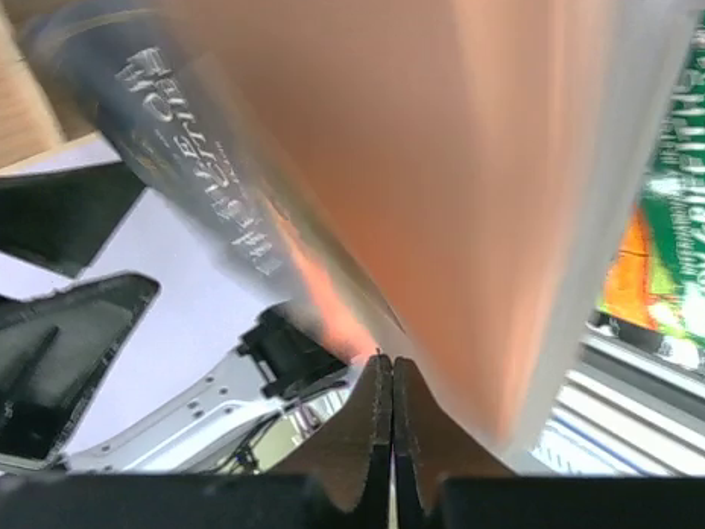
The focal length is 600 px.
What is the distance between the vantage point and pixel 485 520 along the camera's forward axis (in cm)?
3.2

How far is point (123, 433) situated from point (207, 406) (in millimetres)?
82

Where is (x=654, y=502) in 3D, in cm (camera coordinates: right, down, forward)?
(1.7, 1.3, 3.2)

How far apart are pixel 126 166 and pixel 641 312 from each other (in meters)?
0.24

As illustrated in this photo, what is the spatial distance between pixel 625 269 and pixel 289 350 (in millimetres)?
375

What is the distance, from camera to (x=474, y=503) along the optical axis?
3.2cm

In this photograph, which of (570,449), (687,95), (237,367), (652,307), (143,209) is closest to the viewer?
(687,95)

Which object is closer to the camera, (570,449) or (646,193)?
(646,193)

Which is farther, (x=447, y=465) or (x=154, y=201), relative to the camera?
(x=154, y=201)

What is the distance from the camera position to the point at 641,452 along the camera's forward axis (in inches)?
14.37

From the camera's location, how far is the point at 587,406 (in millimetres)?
397

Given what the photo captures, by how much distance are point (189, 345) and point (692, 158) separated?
78.1cm

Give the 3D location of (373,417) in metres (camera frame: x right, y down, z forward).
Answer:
(0.004, 0.026, 0.100)

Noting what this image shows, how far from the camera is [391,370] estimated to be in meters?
0.13

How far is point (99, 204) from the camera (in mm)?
300

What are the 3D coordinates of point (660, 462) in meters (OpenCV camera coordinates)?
(0.194, 0.125, 0.354)

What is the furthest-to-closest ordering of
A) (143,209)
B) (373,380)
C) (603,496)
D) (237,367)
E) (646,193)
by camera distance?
(143,209) > (237,367) > (646,193) > (373,380) > (603,496)

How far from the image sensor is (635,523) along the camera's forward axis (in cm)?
3.1

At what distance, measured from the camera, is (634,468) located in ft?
1.24

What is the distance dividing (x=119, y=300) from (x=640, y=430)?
311mm

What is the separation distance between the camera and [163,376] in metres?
0.86

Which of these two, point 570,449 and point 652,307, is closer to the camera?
point 652,307

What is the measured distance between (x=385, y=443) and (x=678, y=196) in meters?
0.16
